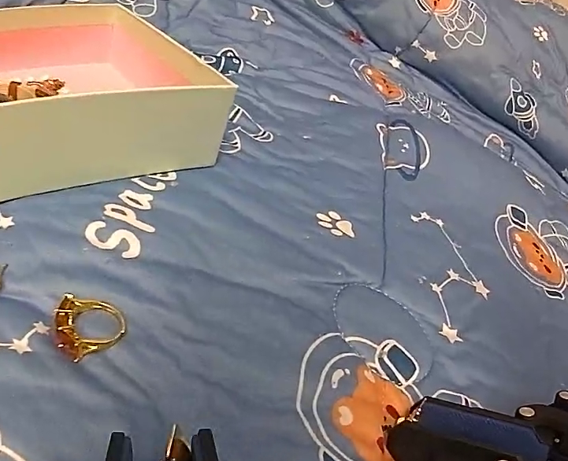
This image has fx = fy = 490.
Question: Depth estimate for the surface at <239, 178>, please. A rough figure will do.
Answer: 26 cm

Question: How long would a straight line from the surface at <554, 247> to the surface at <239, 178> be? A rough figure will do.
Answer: 26 cm

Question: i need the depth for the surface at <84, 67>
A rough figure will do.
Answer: 31 cm

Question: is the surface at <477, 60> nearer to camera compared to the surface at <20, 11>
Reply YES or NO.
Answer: NO

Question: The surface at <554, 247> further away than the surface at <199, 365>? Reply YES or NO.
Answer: YES

